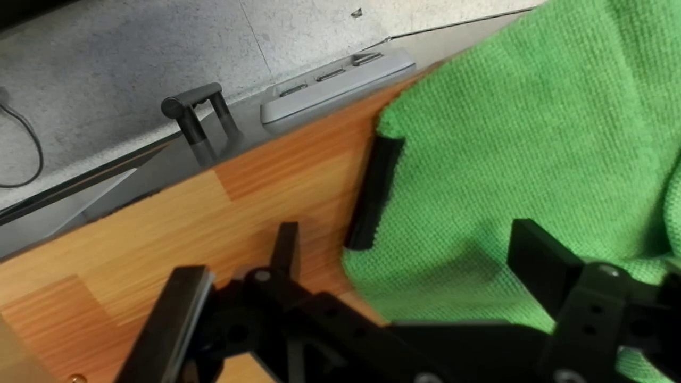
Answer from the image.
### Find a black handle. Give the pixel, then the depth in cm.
column 191, row 117, 31.3 cm

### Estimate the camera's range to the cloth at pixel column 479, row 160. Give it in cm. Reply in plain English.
16.3 cm, roughly.

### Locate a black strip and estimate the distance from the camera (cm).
column 373, row 197, 16.7 cm

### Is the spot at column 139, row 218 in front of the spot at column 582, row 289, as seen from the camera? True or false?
False.

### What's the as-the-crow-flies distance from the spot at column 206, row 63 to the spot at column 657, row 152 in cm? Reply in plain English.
Around 67.4 cm, point to point.

